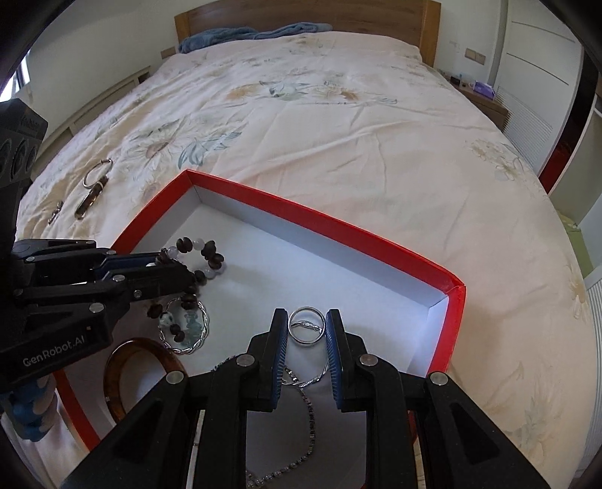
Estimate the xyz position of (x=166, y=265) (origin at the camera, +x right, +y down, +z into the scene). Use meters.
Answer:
(-0.082, 0.005, 0.119)

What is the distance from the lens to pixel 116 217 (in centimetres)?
18.5

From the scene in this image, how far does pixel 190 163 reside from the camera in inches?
8.23

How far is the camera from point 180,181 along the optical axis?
154 mm

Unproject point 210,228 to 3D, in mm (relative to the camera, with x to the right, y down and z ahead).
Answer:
(-73, -21, 165)

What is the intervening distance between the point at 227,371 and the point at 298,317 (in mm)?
64

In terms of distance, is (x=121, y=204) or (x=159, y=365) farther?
(x=121, y=204)

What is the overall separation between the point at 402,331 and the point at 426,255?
0.171 ft

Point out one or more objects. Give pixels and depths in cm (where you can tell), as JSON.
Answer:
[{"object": "floral bedspread", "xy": [339, 124], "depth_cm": 22.8}, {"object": "amber bangle", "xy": [132, 361]}, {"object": "twisted silver bangle", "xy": [188, 339]}, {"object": "brown bangle", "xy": [92, 199]}, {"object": "silver hoop", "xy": [96, 173]}, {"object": "silver chain", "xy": [312, 424]}]

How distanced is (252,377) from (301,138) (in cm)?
21.7

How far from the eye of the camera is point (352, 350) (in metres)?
0.09

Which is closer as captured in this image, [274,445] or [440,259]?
[274,445]

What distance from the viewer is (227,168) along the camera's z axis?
7.68 inches

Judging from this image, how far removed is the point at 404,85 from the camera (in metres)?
0.38

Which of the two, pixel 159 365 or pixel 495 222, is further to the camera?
pixel 495 222

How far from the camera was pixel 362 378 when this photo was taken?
0.07 m

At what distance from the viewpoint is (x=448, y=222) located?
0.485ft

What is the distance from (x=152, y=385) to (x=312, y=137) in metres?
0.25
